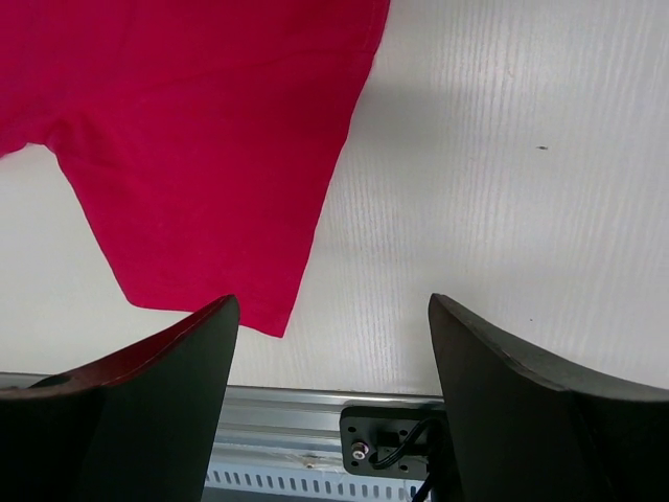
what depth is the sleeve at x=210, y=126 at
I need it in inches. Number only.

9.3

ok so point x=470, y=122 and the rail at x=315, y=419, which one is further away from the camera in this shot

rail at x=315, y=419

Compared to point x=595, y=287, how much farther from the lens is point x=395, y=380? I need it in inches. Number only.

2.2

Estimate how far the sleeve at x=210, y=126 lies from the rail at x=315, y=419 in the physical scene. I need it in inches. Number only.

9.4

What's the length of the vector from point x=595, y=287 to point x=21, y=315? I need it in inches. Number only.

16.9

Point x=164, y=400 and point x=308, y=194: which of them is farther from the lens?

point x=308, y=194

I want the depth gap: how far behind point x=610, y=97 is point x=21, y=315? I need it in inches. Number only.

5.1

